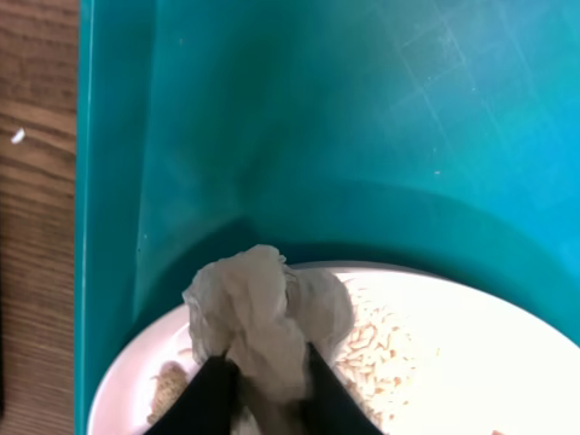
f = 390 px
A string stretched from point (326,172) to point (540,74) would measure 6.2 cm.
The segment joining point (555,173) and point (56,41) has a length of 15.1 cm.
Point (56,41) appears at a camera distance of 11.2 cm.
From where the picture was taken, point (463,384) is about 13.3 cm away.
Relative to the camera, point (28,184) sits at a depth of 12.9 cm.
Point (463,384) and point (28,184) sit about 16.2 cm from each other.
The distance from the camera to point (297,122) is 11.5 cm.
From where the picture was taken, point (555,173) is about 11.6 cm away.
